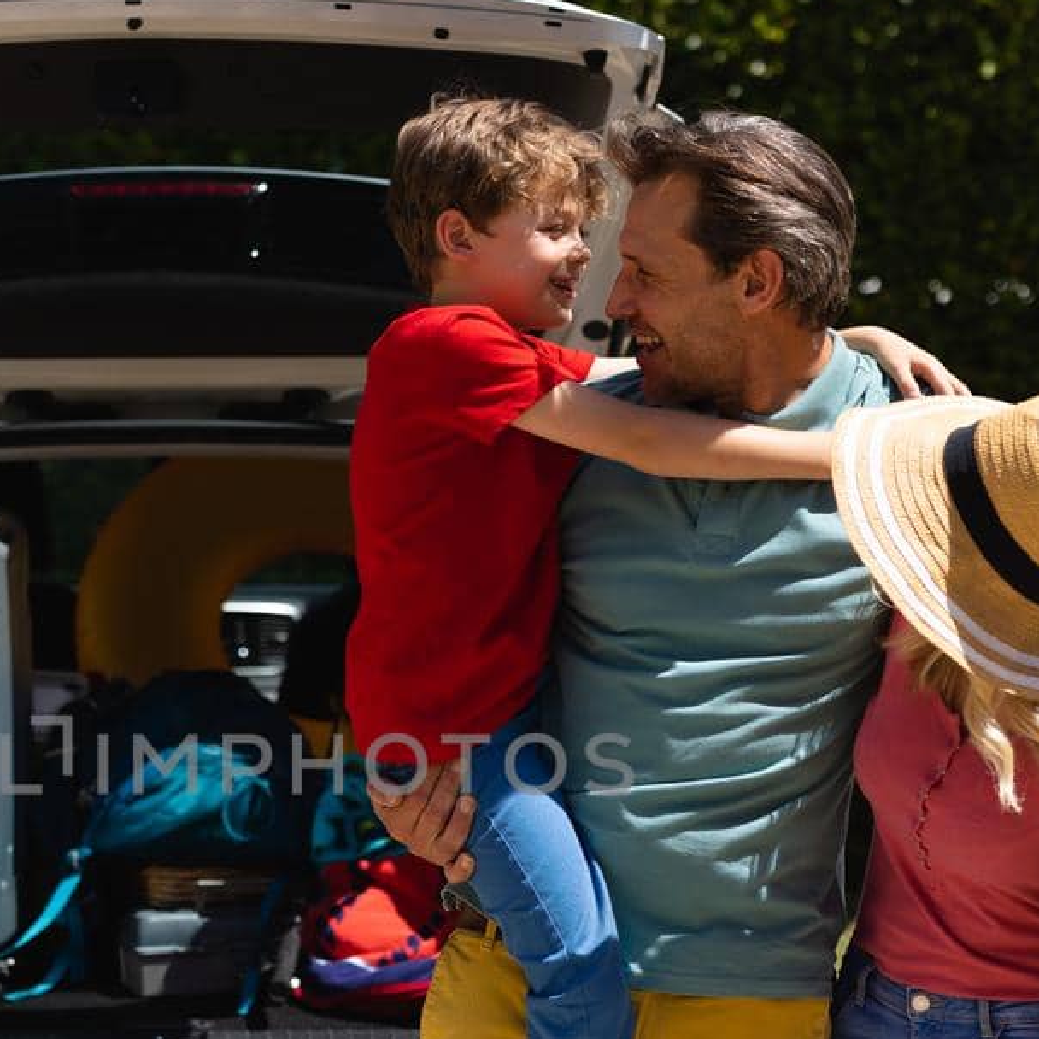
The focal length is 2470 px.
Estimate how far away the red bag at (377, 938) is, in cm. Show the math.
Endpoints: (385, 852), (384, 1023)
Real size ≈ 25.6 cm
Size in pixels = √((385 − 384)² + (1023 − 852)²) = 171 px
Distance = focal length × real size ÷ size in pixels = 2470 × 25.6 ÷ 171 = 369.8 cm
